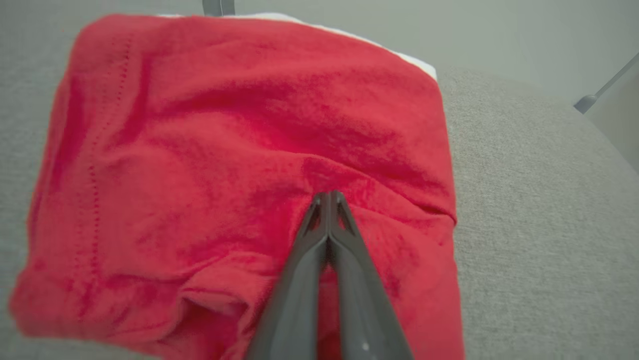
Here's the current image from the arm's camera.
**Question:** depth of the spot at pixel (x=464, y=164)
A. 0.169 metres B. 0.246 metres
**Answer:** A. 0.169 metres

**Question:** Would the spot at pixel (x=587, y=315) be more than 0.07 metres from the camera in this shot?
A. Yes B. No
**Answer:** A. Yes

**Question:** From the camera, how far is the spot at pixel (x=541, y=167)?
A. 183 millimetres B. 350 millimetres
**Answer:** A. 183 millimetres

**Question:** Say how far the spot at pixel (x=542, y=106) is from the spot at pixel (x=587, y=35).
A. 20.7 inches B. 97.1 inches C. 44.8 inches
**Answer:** A. 20.7 inches

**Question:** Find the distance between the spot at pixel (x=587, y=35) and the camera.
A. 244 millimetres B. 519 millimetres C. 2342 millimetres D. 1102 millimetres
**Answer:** B. 519 millimetres

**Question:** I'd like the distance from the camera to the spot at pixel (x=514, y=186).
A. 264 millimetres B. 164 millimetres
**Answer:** B. 164 millimetres

